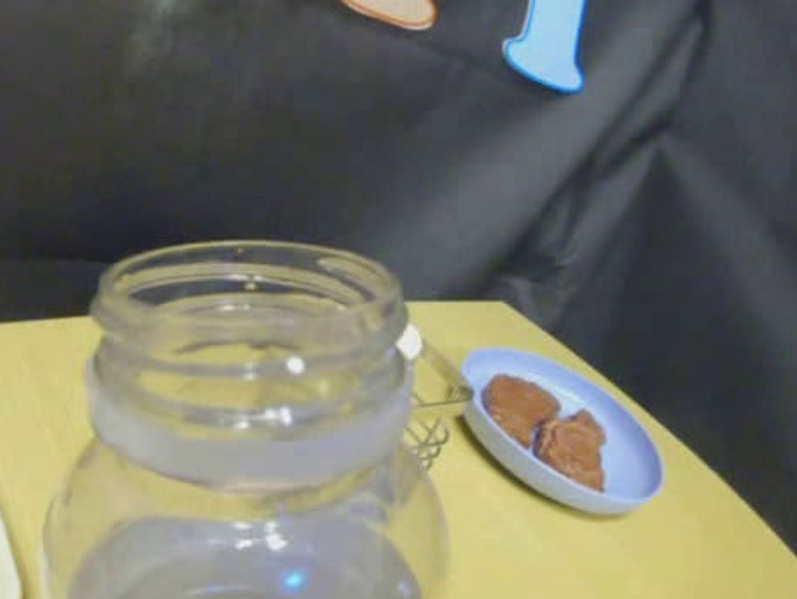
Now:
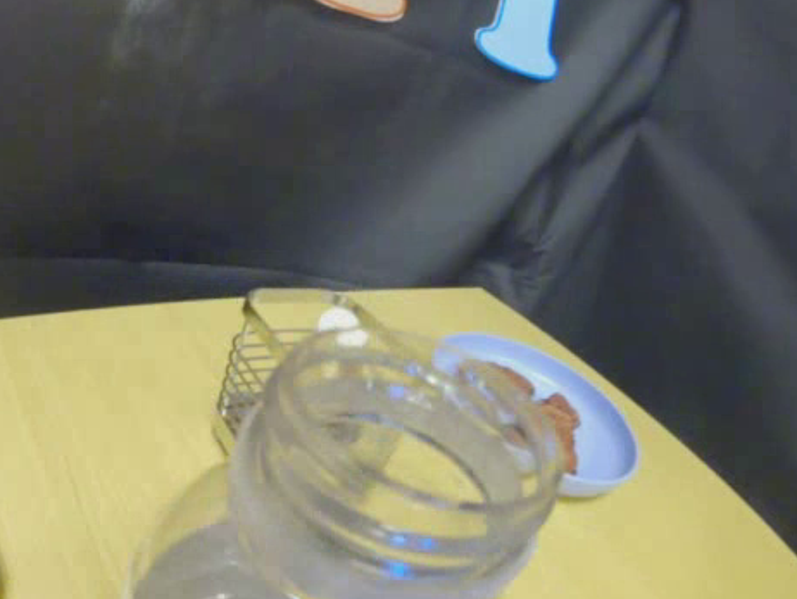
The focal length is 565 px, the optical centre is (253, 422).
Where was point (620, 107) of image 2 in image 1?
[642, 121]
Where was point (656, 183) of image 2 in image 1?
[677, 198]
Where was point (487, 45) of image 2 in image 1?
[515, 56]
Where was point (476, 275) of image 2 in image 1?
[498, 289]
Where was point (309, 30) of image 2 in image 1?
[339, 35]
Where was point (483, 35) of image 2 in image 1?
[511, 46]
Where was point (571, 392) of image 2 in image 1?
[597, 410]
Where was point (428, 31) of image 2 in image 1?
[457, 41]
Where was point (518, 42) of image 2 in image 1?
[545, 53]
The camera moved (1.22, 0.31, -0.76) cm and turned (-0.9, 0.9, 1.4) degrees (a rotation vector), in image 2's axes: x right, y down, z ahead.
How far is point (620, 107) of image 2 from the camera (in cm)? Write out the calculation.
In image 1: (642, 121)
Lens distortion: too large to triangulate
Depth ≈ 65.7 cm
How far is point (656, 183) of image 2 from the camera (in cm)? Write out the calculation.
In image 1: (677, 198)
Lens distortion: too large to triangulate
Depth ≈ 72.9 cm
